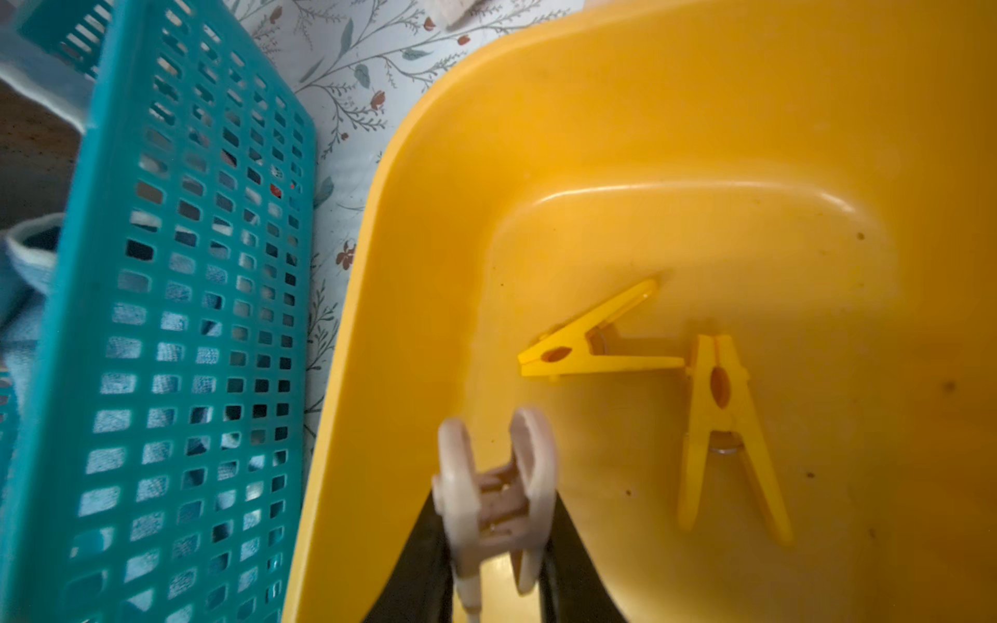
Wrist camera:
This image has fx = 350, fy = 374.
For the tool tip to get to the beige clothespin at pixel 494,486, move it 1 mm to the left, 21 mm up and 11 mm back.
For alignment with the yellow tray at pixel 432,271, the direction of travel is left.
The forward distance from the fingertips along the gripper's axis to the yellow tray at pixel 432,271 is 60 mm.
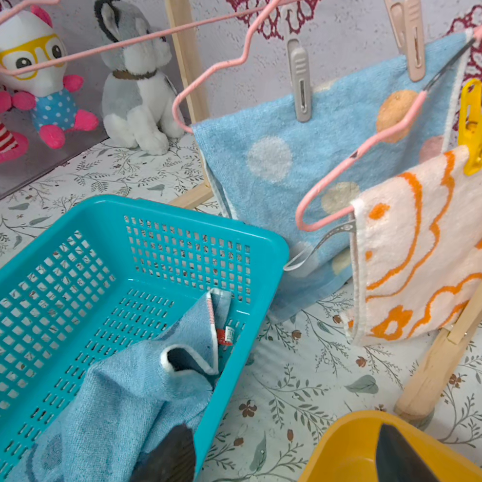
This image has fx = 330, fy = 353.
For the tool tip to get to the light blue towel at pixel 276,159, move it 10 mm to the left, 29 mm up and 252 mm forward.
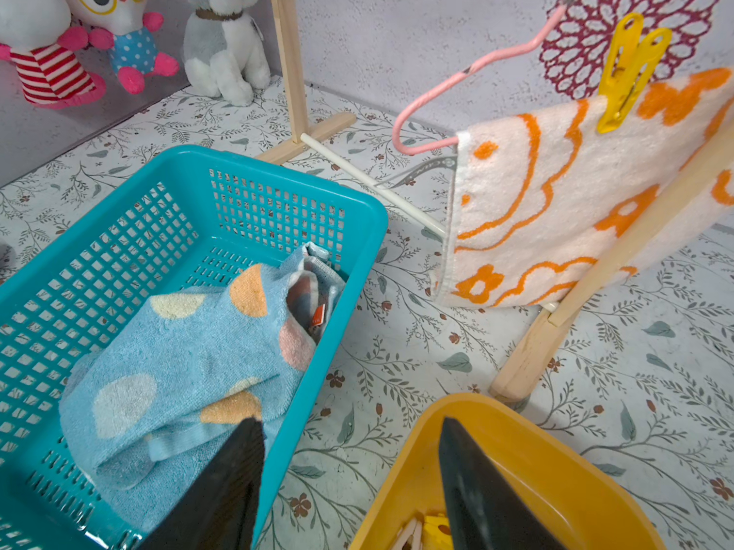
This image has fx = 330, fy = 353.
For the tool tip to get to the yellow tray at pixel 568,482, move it 157 mm to the right, 156 mm down and 80 mm forward.
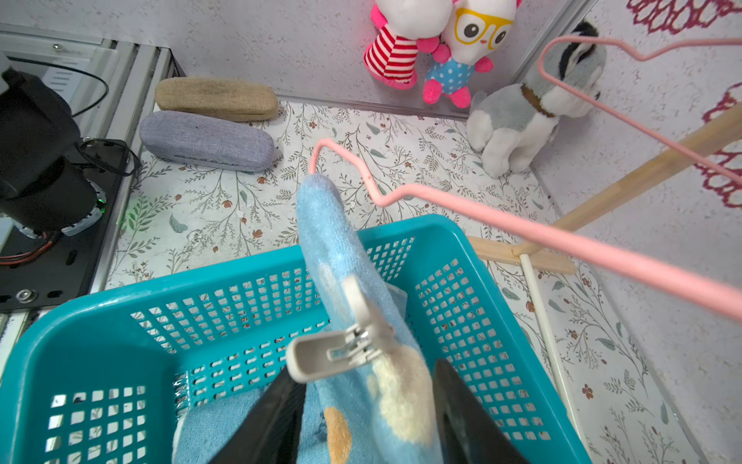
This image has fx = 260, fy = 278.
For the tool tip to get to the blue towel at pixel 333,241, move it 20 mm to the left, 17 mm up and 62 mm forward.
